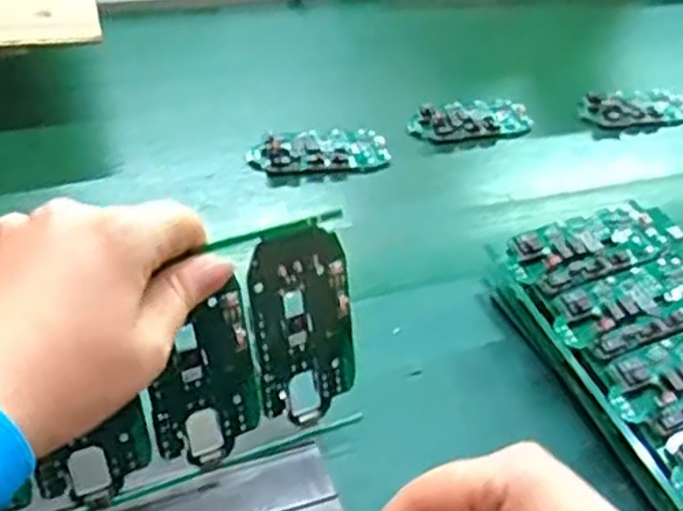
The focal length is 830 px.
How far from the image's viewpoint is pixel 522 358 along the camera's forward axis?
0.455 m

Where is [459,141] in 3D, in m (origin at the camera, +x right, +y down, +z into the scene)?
(0.088, -0.085, 0.612)

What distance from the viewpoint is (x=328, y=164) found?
0.565 meters

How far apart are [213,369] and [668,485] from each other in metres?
0.211

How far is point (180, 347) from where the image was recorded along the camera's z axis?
34.2 centimetres

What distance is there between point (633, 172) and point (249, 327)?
0.398m

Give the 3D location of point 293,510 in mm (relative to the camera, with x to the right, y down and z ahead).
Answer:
(-21, 112, 364)

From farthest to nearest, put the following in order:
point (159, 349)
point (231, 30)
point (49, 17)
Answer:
point (231, 30), point (49, 17), point (159, 349)

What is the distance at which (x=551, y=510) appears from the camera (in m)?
0.271

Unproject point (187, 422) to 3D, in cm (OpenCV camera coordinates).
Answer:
(-6.6, 7.2, 35.6)

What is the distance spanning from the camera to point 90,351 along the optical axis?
0.867 ft

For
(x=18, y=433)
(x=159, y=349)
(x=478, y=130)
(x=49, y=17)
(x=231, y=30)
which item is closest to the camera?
(x=18, y=433)

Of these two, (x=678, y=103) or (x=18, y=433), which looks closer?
(x=18, y=433)

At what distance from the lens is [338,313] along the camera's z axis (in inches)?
14.48

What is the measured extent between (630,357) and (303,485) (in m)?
0.174

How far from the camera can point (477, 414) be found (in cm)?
43.8

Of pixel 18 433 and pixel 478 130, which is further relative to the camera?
pixel 478 130

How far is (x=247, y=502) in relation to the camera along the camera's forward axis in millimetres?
366

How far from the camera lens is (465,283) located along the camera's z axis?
49.1 centimetres

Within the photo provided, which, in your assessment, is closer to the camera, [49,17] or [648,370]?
[648,370]

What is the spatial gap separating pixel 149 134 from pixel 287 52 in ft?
0.537

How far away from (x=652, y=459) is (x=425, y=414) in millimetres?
113

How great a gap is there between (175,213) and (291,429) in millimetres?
131
